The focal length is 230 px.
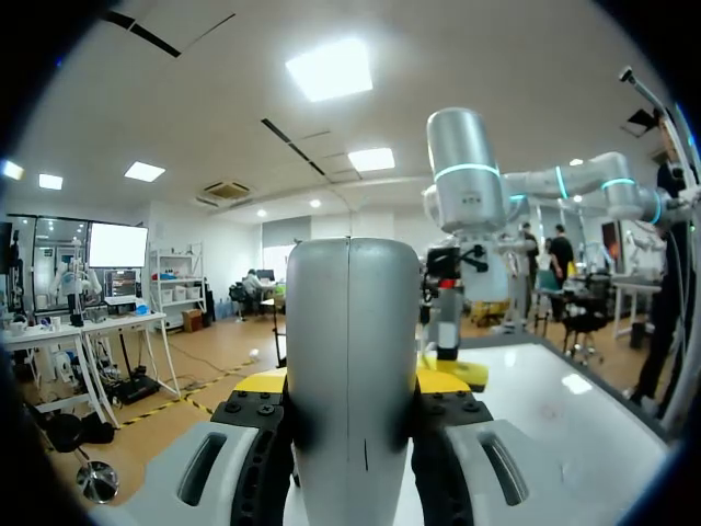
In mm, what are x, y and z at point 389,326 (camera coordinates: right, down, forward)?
(11, 18, 74)

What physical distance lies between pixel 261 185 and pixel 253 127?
1779 millimetres

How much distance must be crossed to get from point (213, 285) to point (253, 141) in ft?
11.36

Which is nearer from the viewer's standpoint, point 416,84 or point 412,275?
point 412,275

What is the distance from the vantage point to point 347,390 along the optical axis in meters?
0.07

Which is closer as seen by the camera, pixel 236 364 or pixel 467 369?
pixel 467 369

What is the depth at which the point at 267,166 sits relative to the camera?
3.03m

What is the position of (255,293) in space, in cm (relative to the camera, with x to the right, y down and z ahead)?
(-222.7, 48.5, 481.5)

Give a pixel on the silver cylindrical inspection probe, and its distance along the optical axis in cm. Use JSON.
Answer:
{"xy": [353, 351], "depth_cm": 7.1}

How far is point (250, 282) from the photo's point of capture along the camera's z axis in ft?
15.80

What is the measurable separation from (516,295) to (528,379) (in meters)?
1.95

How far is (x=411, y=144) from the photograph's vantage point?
106.62 inches

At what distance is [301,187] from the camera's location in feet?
13.31

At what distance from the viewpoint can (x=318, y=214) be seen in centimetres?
538.5

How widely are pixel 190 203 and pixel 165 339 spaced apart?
3.69m

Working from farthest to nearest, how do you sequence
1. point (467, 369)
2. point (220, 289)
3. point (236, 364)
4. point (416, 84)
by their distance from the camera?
1. point (220, 289)
2. point (236, 364)
3. point (416, 84)
4. point (467, 369)

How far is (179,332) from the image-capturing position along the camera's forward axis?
3.21 meters

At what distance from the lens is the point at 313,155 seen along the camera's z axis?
2.91 meters
